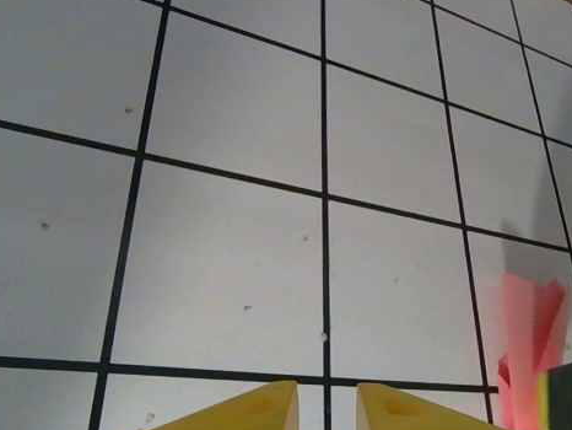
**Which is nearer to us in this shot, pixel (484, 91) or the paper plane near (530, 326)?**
the paper plane near (530, 326)

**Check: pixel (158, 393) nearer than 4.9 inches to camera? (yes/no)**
no

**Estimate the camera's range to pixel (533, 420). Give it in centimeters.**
~26.0 centimeters

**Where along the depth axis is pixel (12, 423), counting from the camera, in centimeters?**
~17.8 centimeters

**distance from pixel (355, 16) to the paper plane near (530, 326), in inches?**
~9.5 inches

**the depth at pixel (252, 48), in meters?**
~0.296 meters

